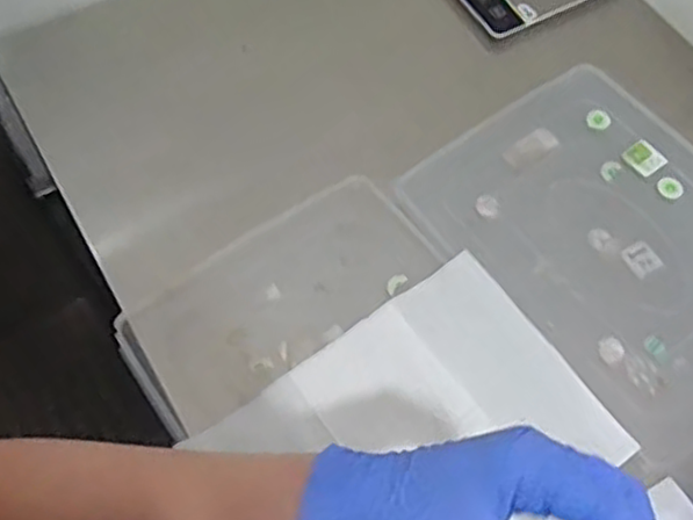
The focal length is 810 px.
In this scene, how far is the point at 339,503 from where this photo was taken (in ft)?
1.127

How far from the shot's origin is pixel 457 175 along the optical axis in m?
0.780

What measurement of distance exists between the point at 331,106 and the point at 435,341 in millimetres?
288

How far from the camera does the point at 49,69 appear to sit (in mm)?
855

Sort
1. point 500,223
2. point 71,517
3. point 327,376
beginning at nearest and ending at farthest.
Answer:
point 71,517 → point 327,376 → point 500,223

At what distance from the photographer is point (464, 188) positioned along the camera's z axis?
0.773 m

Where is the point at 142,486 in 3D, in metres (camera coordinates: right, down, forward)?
(-0.092, 0.102, 0.371)

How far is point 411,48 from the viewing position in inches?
33.00

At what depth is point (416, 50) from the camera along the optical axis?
0.837m

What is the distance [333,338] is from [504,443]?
37.7cm

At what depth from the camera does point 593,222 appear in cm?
76.3

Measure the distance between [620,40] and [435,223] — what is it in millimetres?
298

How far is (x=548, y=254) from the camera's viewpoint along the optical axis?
0.748 meters

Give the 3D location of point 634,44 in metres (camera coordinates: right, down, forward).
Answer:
(0.305, -0.228, 0.837)

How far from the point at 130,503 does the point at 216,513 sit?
0.040m

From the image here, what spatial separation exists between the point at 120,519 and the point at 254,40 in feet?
2.036

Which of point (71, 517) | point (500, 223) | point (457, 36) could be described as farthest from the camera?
point (457, 36)

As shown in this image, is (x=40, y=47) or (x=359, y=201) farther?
(x=40, y=47)

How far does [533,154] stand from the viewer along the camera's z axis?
2.615 feet

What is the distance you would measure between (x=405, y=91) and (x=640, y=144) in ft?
0.795

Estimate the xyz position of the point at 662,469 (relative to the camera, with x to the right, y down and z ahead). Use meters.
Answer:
(0.257, 0.170, 0.653)

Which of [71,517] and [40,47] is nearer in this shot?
[71,517]

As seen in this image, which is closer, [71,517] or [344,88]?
[71,517]
